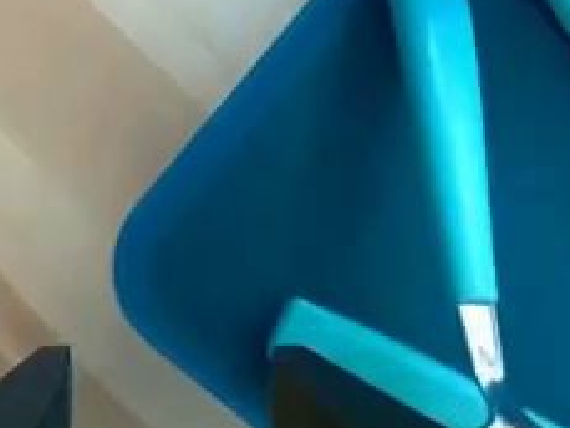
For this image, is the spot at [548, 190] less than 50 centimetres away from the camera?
Yes.
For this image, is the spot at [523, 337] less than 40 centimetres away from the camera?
Yes.
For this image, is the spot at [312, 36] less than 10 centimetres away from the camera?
No.
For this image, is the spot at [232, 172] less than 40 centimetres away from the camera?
Yes.
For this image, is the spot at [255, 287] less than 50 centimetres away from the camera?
Yes.
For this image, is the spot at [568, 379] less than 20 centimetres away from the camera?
No.
